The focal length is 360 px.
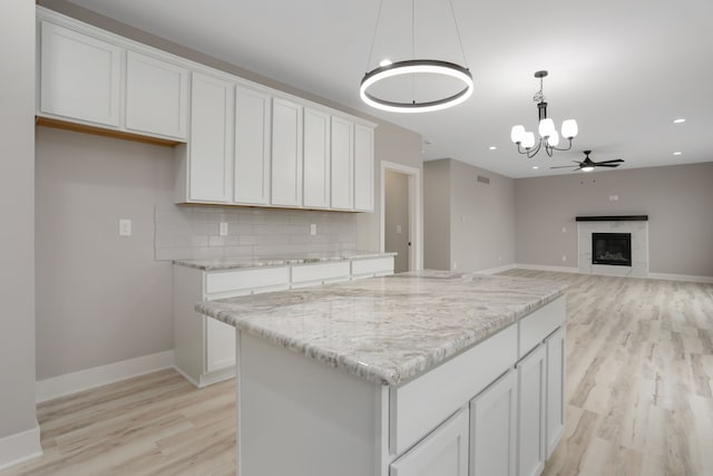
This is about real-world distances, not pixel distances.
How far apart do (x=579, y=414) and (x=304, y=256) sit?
8.49 ft

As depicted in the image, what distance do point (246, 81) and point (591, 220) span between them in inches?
362

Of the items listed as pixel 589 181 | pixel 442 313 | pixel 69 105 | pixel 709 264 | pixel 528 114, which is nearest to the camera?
pixel 442 313

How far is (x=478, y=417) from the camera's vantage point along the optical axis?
1133mm

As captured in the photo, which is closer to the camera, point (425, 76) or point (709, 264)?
point (425, 76)

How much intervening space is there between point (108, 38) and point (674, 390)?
4714 millimetres

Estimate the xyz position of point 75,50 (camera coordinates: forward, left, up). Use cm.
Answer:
(231, 180, 120)

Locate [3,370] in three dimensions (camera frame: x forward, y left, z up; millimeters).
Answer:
(1793, 1748, -657)

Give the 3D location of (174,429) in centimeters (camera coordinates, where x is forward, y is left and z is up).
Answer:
(214, 108, -113)

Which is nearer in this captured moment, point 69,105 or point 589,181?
point 69,105

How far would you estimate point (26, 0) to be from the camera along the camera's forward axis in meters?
1.84

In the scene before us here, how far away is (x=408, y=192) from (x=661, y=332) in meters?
3.81

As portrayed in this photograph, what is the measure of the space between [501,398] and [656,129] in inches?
244

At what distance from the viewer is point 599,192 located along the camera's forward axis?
30.1ft

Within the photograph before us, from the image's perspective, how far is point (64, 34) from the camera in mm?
2270

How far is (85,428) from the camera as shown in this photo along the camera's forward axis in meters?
2.13

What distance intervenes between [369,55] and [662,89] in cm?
331

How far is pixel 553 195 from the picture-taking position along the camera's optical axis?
32.3 feet

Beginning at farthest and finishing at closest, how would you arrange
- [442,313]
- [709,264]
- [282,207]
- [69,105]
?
[709,264]
[282,207]
[69,105]
[442,313]

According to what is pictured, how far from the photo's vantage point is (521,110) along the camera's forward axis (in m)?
4.65

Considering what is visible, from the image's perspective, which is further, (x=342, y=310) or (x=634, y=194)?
(x=634, y=194)

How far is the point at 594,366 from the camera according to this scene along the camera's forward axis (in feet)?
10.3

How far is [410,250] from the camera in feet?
18.5
